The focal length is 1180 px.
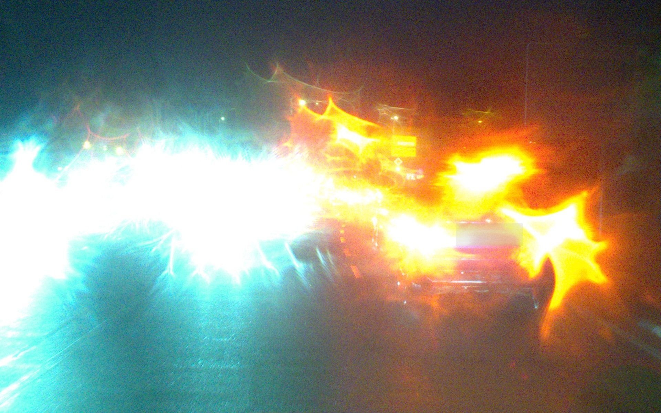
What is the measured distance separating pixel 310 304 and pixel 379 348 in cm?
419

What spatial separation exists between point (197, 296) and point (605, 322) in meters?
5.66

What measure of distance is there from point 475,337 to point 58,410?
5.54 meters

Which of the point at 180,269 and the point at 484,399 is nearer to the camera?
the point at 484,399

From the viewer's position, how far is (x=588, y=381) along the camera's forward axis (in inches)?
365

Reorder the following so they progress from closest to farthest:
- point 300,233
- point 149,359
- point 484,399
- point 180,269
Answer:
point 484,399
point 149,359
point 180,269
point 300,233

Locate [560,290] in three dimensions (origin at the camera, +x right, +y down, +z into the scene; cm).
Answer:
(251, 94, 1275)

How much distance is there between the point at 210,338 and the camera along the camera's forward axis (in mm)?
11771

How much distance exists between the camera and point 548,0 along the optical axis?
31.1 m

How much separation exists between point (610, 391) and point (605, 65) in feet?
77.0

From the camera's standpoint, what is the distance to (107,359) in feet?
34.3

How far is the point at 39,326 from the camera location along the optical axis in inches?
497

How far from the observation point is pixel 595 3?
1229 inches

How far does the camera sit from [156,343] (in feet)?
37.5

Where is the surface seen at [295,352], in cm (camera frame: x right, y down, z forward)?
(-30, 136, 1079)

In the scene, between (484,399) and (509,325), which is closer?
(484,399)

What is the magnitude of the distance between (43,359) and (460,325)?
477cm

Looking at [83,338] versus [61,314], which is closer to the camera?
[83,338]

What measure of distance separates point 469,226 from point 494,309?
924 millimetres

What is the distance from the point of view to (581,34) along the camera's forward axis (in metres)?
31.2

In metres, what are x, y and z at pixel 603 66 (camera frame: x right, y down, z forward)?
(7.33, -3.61, 31.43)

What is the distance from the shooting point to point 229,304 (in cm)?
1511

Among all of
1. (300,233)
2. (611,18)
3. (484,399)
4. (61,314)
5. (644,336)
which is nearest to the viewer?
(484,399)
